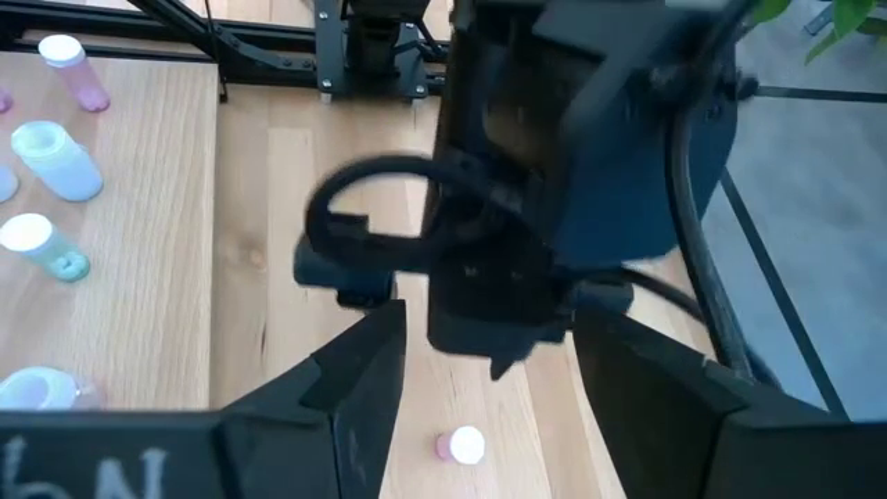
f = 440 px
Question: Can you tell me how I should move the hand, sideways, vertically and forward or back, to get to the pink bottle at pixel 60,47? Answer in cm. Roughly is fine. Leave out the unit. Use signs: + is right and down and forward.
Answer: [-31, -8, +28]

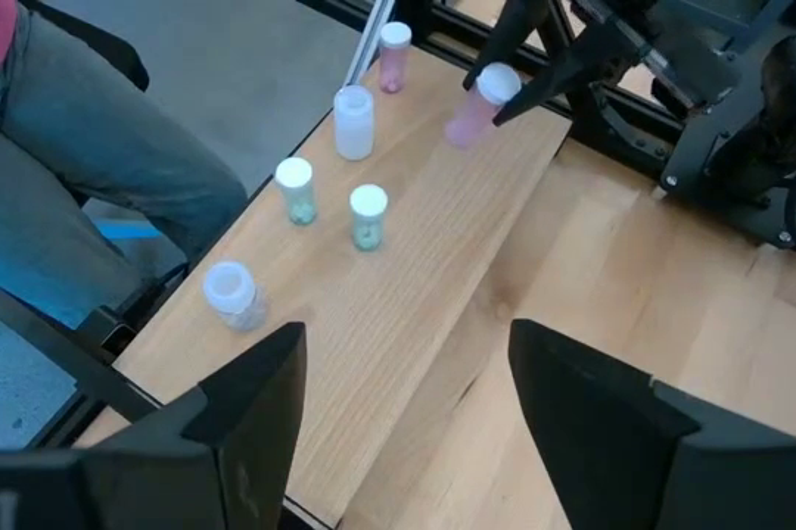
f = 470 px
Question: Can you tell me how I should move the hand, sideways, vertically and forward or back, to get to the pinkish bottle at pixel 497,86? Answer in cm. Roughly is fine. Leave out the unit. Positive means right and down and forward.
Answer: [+6, -6, +21]

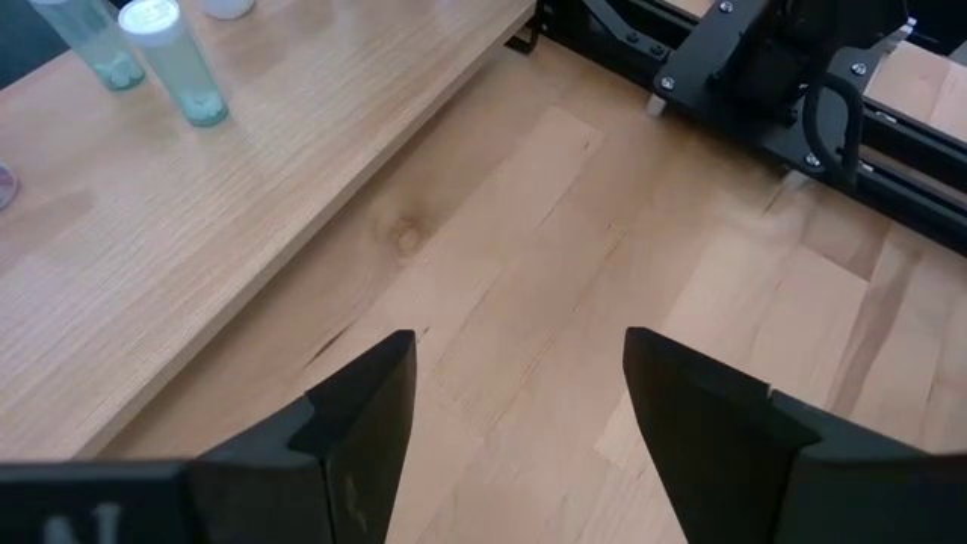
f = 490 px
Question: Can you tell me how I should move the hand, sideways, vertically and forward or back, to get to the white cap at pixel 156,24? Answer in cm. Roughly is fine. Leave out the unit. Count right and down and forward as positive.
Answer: [-16, -8, +15]

